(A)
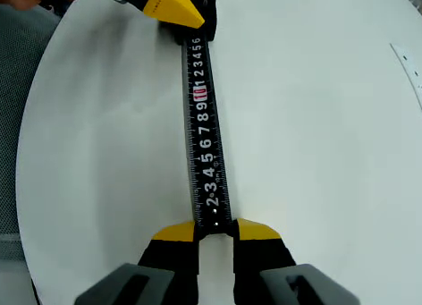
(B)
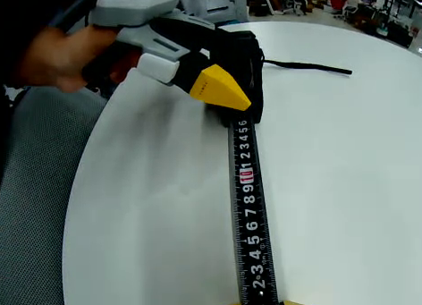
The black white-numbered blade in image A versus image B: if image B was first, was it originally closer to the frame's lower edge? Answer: Yes
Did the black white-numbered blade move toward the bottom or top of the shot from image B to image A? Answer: Top
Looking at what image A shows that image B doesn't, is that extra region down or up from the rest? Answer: Down
